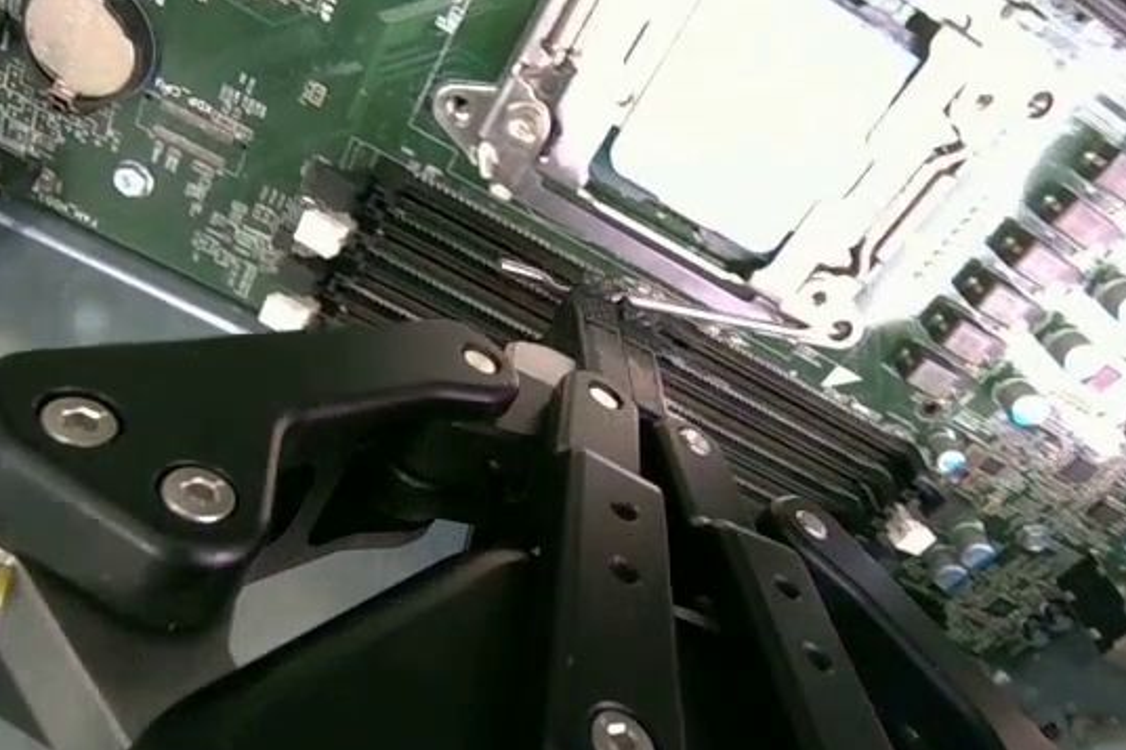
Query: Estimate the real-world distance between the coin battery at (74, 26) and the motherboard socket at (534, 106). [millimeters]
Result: My estimate is 85 mm.
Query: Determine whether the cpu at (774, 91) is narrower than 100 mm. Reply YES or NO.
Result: YES
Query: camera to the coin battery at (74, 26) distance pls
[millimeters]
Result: I'd estimate 150 mm.
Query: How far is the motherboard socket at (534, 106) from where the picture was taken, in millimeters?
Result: Roughly 154 mm from the viewpoint.
